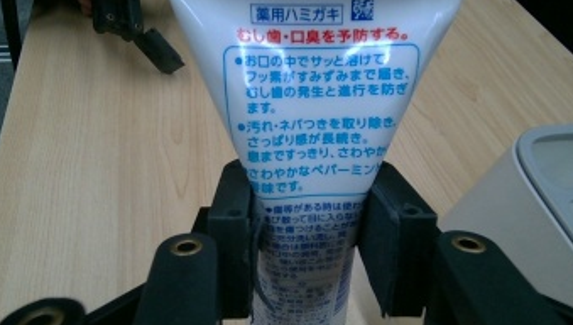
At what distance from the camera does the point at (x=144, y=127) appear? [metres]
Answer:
0.286 m
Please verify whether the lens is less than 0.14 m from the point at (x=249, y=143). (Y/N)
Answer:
Y
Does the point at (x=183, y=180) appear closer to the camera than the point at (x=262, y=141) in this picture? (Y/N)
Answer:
N
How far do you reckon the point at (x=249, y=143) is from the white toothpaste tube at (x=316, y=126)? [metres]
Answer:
0.015 m
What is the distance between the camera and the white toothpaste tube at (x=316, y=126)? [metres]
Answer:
0.078 m
